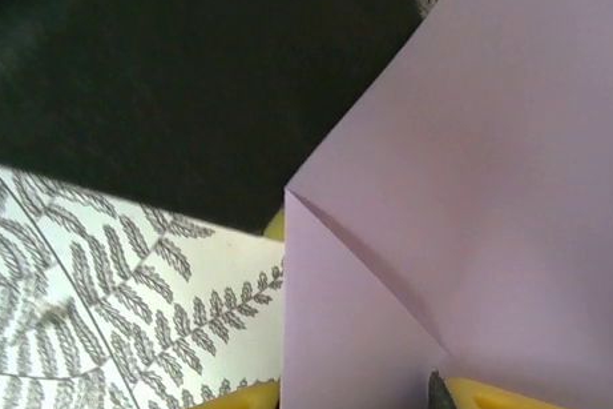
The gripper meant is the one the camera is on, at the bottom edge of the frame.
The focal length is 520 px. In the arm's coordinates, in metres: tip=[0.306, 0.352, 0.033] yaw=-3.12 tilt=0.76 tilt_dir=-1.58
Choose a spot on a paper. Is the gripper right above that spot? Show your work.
Paper: at (547, 189)
Where the gripper would land: (364, 404)
Offset right in the picture ~ 0.043 m
Offset up in the picture ~ 0.044 m
Picture right, in the arm's axes = (cos(yaw), sin(yaw)) = (cos(-3.12), sin(-3.12)) = (-1.000, -0.022)
Picture up, in the arm's axes = (-sin(yaw), cos(yaw)) = (0.022, -1.000)
Move = offset right * picture right + offset up * picture up = 0.043 * (-1.000, -0.022) + 0.044 * (0.022, -1.000) = (-0.042, -0.045) m
New position = tip + move = (0.306, 0.352) + (-0.042, -0.045) = (0.264, 0.307) m
Distance to move = sqrt((-0.042)**2 + (-0.045)**2) = 0.062 m
Lined up (within 0.02 m)? 0.062 >= 0.02, so no
